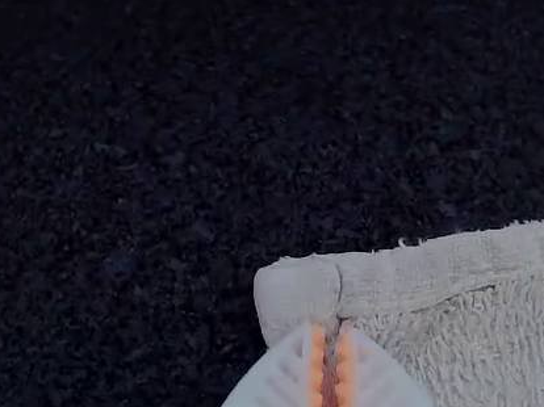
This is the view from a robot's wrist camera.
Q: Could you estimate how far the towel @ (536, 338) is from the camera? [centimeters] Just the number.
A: 10.6
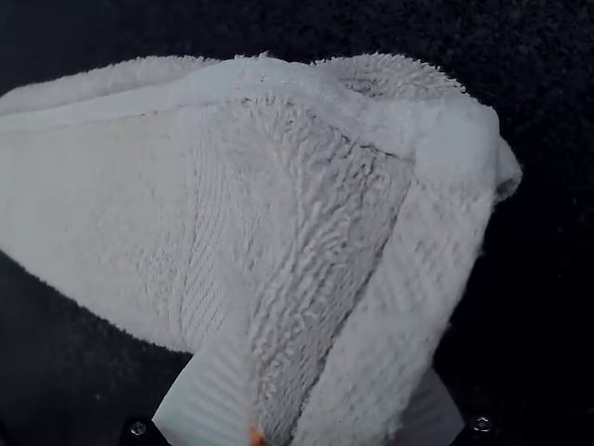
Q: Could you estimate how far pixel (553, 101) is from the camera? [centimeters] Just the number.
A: 9.7
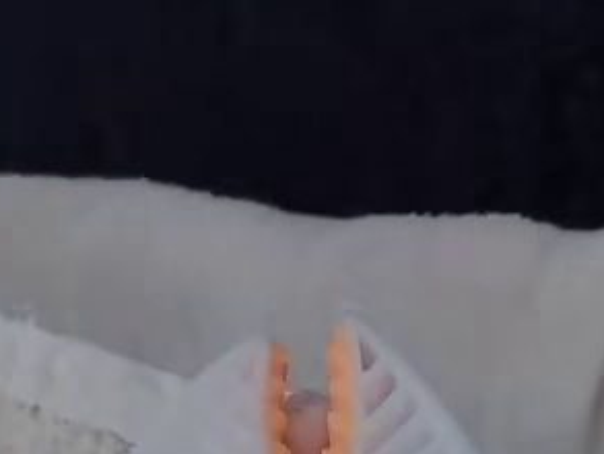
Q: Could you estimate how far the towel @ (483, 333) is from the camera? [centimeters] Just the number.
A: 20.4
